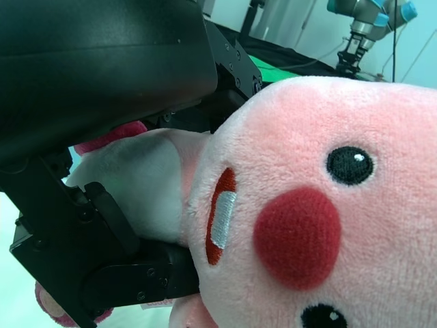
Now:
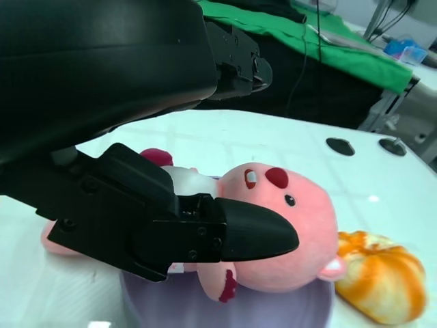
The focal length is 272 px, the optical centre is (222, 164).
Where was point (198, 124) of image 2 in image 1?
hidden
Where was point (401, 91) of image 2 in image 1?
out of view
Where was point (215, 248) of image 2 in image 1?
on the gripper
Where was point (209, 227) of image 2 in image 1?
on the gripper
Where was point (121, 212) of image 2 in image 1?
on the gripper
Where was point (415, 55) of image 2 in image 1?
out of view
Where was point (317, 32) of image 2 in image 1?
hidden
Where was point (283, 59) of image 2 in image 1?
hidden
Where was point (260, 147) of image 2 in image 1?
hidden
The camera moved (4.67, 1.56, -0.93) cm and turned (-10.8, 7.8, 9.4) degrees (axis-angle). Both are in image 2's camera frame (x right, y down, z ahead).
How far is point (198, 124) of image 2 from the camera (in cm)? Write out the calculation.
Match in image 1: hidden, so can't triangulate
Depth by eye ≈ 45.9 cm
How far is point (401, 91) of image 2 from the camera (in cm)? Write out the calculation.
Match in image 1: out of view, so can't triangulate
Depth by eye ≈ 77.4 cm
